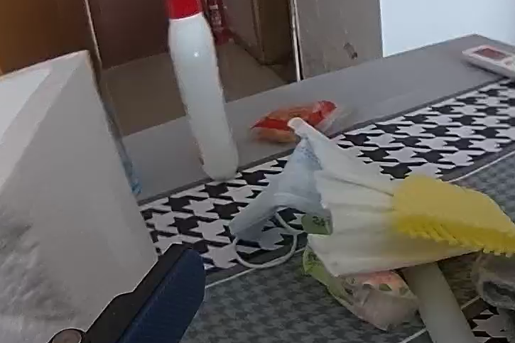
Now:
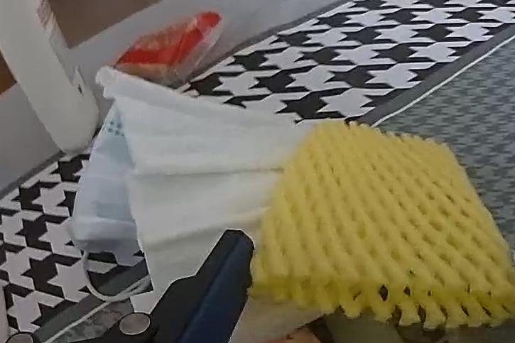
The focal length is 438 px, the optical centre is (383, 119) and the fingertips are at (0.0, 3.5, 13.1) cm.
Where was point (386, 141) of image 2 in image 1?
[453, 188]
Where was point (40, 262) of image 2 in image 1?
[192, 244]
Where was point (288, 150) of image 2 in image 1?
[395, 182]
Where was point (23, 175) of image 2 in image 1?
[172, 190]
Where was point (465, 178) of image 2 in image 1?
[501, 212]
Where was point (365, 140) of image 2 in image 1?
[439, 183]
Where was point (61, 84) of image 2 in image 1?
[223, 130]
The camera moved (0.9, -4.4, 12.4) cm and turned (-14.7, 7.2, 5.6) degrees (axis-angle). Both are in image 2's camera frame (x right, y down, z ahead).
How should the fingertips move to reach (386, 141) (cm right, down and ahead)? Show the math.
Same point in image 1: (453, 188)
Lens distortion: small
With the camera's turn undone = (453, 188) rotated by (14.7, -7.2, -5.6) degrees = (398, 70)
Disparity in y = 70 − 141 = -71 px
Pixels from centre = 70 − 119 = -49 px
Depth = (focal length × move down − pixels from centre × move ahead) / disparity = (438 × (-4.4) − (-49) × 12.4) / (-71) = (-1927.2 − (-607.6)) / (-71) = -1319.6 / (-71) = 18.6 cm
Right of the camera = (x − centre x) × depth / focal length = (386 − 383) × 18.6 / 438 = 0.1 cm
Down from the camera = (y − centre y) × depth / focal length = (141 − 119) × 18.6 / 438 = 0.9 cm
Offset = (right, down, depth) − fingertips = (0.1, 0.9, 18.6) − (0.0, 3.5, 13.1) = (0.1, -2.6, 5.5) cm
Between the fingers? no
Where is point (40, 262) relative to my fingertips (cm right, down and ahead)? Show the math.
Same point in image 1: (192, 244)
Lens distortion: too large to triangulate
Estimated depth ≈ 17.2 cm
Right of the camera ≈ -18.5 cm
Down from the camera ≈ 7.7 cm
Offset = (right, down, depth) − fingertips = (-18.5, 7.7, 17.2) − (0.0, 3.5, 13.1) = (-18.5, 4.2, 4.1) cm
Between the fingers? no
